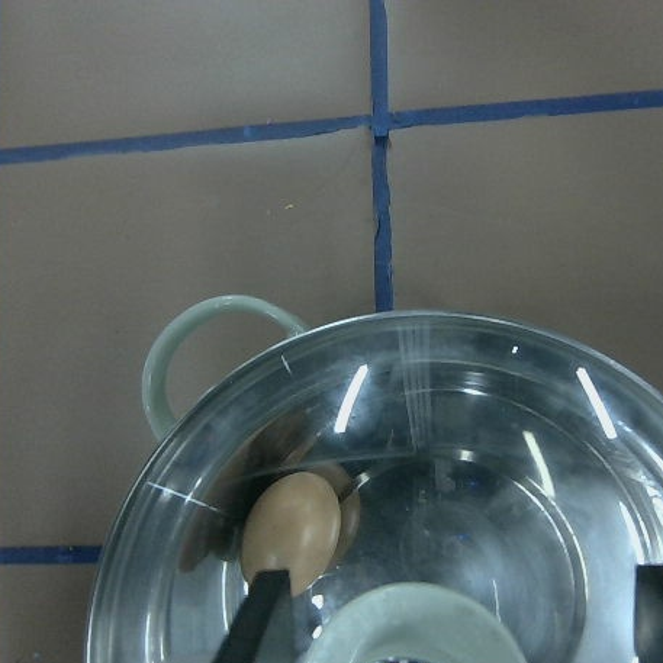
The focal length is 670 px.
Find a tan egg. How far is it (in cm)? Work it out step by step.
Pixel: (295, 521)
Edge pixels: (248, 517), (335, 543)
Span in pixels = sqrt((335 - 248)^2 + (543 - 517)^2) = 91 px
True span ≈ 4.0 cm
Depth = focal length * true span / span in pixels = 670 * 4.0 / 91 = 29.5 cm
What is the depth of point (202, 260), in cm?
39.1
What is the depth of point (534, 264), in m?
0.369
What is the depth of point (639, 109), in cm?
36.9
